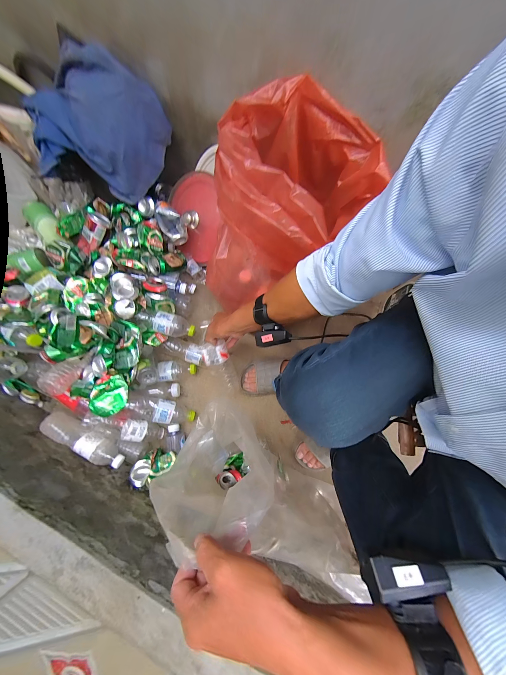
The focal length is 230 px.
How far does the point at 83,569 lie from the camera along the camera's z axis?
1.190 ft

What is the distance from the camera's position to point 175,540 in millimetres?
263

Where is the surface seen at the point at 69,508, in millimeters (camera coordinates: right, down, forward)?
(-345, 322, 436)

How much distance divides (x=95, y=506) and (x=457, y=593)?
58.0 centimetres

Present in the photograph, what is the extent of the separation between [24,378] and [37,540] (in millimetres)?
476

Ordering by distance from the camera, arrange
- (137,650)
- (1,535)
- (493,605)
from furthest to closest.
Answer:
(1,535)
(137,650)
(493,605)

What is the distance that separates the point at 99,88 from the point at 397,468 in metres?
1.082

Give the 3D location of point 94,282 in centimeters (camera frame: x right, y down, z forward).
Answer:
(-45.4, -15.9, 66.3)

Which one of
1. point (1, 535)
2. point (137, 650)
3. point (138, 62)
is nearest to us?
point (137, 650)

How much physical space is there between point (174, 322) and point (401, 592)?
2.182 ft

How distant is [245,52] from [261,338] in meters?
0.545

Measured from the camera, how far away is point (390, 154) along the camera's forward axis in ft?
1.688

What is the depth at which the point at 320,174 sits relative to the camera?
55.3 centimetres

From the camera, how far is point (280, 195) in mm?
446

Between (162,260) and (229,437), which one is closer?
(229,437)

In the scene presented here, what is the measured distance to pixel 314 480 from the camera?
2.173ft

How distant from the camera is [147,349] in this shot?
0.767 m

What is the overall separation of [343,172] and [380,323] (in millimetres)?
406

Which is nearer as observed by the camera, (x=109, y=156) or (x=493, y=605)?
(x=493, y=605)

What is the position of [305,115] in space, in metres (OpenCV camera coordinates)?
(0.103, -0.432, 0.450)

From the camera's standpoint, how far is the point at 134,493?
0.569 m

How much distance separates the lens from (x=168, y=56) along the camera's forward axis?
1.680 ft

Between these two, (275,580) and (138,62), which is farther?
(138,62)
